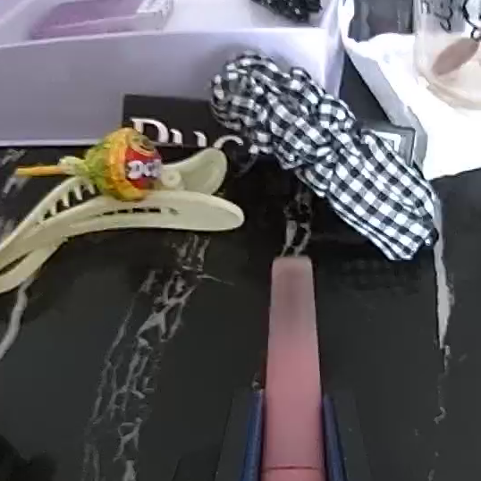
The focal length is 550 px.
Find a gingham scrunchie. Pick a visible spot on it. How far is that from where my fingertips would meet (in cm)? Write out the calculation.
Where the fingertips would meet: pixel (296, 410), depth ~ 12.9 cm
Gingham scrunchie: pixel (326, 154), depth ~ 18.0 cm
Ahead = object depth - fingertip depth = 18.0 - 12.9 = 5.1 cm
Right of the fingertips ~ 1.0 cm
Down from the fingertips ~ -7.1 cm
Total distance = sqrt(ahead**2 + right**2 + down**2) = sqrt(5.1**2 + 1.0**2 + (-7.1)**2) = 8.8 cm
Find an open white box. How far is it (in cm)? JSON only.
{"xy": [125, 77], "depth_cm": 22.4}
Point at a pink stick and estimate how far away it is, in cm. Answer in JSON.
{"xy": [295, 408], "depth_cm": 11.7}
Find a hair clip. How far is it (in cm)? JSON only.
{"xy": [97, 221], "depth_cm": 20.2}
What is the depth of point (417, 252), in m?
0.197
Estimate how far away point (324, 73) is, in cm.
21.4
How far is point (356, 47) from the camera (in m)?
0.279
